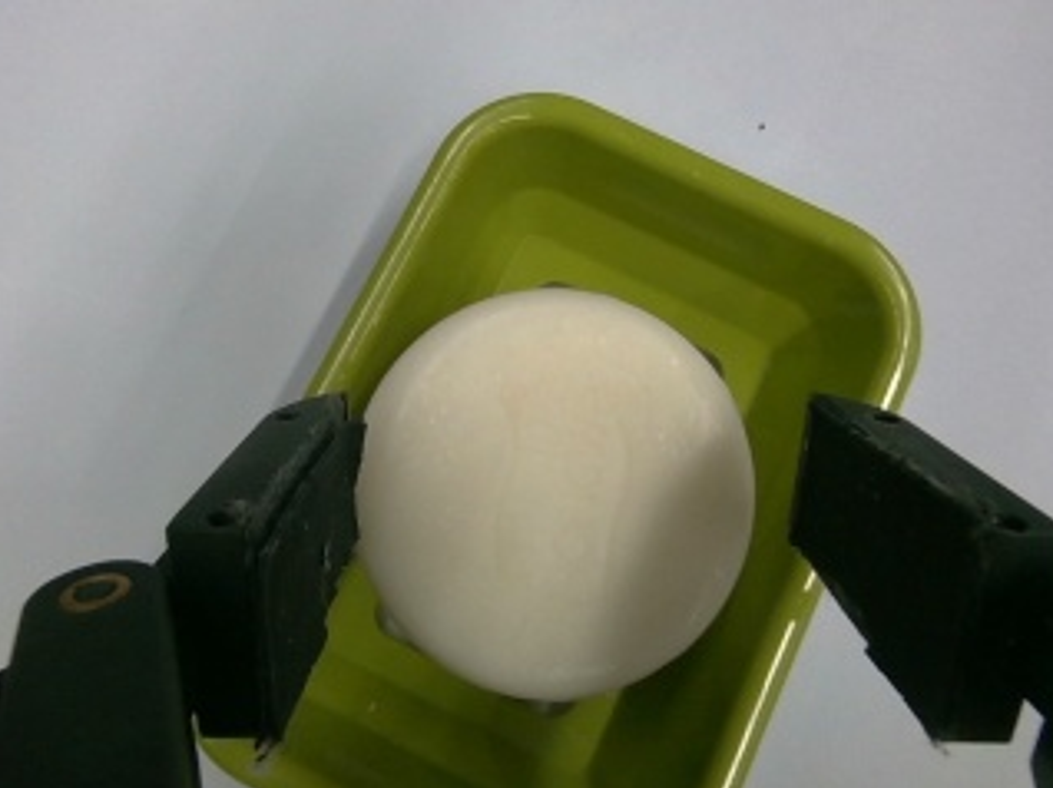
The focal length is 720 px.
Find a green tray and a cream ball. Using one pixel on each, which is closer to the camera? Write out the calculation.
Green tray: at (819, 279), depth ≈ 13.6 cm
Cream ball: at (557, 494), depth ≈ 10.7 cm
Compare the depths: 10.7 < 13.6
Answer: cream ball
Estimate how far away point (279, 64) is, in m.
0.17
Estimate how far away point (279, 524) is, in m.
0.07
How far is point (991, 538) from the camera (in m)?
0.07
